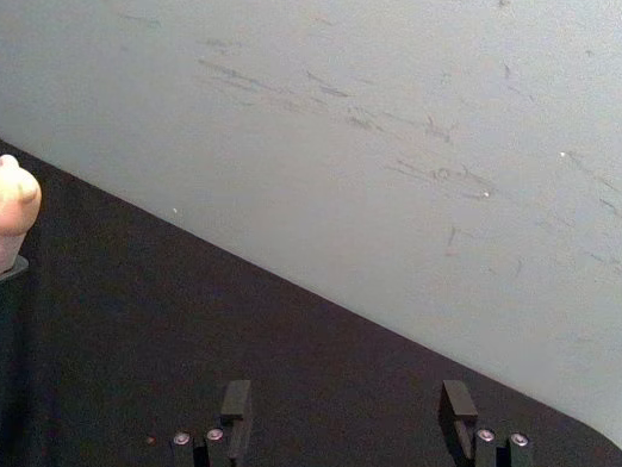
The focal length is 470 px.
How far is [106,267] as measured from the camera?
37.8cm

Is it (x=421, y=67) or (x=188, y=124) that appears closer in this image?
(x=421, y=67)

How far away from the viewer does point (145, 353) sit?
315 millimetres

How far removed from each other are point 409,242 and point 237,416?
0.296 metres

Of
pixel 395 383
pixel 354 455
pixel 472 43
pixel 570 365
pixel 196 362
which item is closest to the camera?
pixel 354 455

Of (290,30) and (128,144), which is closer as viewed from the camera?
(290,30)

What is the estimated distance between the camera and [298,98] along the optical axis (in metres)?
0.402

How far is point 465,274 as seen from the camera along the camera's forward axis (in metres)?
0.409

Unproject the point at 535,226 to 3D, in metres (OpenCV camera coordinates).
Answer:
(0.184, -0.005, 0.378)

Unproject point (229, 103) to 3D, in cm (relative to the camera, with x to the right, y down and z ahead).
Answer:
(-7.2, -11.6, 42.2)

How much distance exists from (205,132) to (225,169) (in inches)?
1.50

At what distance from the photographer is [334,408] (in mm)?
328

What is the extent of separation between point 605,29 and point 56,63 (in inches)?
18.60

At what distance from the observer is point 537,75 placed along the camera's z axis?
0.342m

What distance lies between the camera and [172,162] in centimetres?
45.9

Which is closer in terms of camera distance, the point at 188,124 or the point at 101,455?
the point at 101,455

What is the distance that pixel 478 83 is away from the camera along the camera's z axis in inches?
14.02

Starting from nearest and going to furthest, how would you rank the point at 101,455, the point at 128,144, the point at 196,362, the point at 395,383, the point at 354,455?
the point at 101,455 < the point at 354,455 < the point at 196,362 < the point at 395,383 < the point at 128,144

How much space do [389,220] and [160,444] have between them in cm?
25.2

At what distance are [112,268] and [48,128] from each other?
20.8 centimetres

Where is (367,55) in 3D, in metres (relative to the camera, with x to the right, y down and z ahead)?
(0.045, -0.141, 0.373)

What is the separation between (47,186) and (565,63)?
1.497 feet

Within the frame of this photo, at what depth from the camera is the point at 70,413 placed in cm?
26.0
